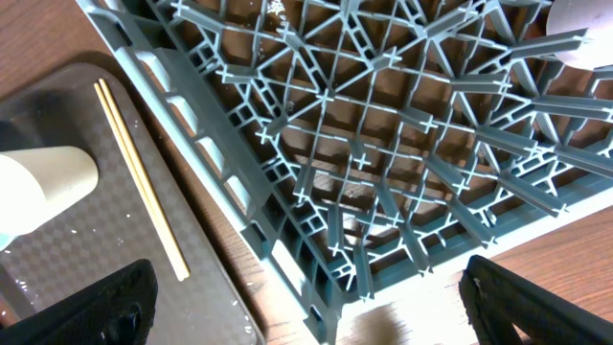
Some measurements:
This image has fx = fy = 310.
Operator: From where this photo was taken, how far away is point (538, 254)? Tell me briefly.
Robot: Looking through the camera, point (538, 254) is about 334 millimetres away.
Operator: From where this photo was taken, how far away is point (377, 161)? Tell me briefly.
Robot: Looking through the camera, point (377, 161) is about 321 millimetres away.
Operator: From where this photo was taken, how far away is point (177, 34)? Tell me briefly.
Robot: Looking through the camera, point (177, 34) is about 300 millimetres away.
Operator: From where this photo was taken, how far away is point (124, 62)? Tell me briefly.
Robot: Looking through the camera, point (124, 62) is about 220 millimetres away.
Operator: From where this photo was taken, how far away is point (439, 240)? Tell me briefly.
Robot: Looking through the camera, point (439, 240) is about 334 millimetres away.
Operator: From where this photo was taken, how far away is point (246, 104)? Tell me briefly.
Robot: Looking through the camera, point (246, 104) is about 304 millimetres away.
